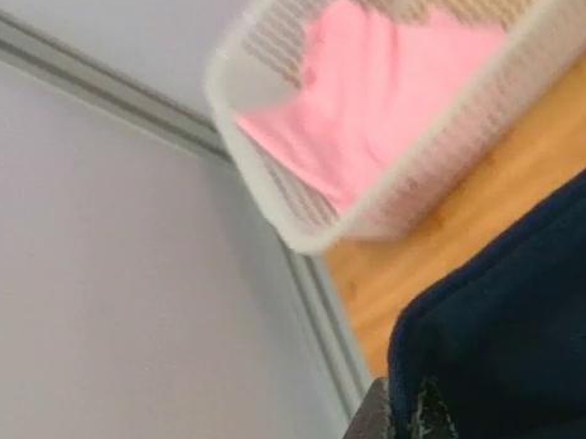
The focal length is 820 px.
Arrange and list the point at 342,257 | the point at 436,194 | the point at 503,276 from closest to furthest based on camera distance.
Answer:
1. the point at 503,276
2. the point at 436,194
3. the point at 342,257

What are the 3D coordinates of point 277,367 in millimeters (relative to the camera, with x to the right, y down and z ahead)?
(-12, 132, 726)

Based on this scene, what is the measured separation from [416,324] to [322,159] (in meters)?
0.585

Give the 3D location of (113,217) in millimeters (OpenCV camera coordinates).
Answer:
(-146, 0, 711)

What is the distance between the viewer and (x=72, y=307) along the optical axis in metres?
0.605

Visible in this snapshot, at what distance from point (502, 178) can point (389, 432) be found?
0.544 meters

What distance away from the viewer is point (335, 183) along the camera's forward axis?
68.2 cm

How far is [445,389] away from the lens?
0.128 meters

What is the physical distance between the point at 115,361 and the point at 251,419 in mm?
122

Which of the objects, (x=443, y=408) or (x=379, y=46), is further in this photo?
(x=379, y=46)

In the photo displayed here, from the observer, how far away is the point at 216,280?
29.58 inches

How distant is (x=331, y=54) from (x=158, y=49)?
177mm

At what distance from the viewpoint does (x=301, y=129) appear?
0.726 m

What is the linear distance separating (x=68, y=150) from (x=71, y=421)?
274 mm

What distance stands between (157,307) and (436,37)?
1.046 feet

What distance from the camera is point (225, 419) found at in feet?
2.072

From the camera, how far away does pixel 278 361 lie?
73.2 centimetres

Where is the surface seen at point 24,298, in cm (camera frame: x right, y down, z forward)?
(-17.9, 5.5, 58.0)

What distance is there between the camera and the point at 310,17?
2.509ft

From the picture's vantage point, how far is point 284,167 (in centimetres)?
69.7

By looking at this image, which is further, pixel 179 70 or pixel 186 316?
pixel 179 70

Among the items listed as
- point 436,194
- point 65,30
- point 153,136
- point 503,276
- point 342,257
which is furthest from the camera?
point 153,136

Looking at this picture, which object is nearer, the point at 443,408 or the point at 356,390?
the point at 443,408
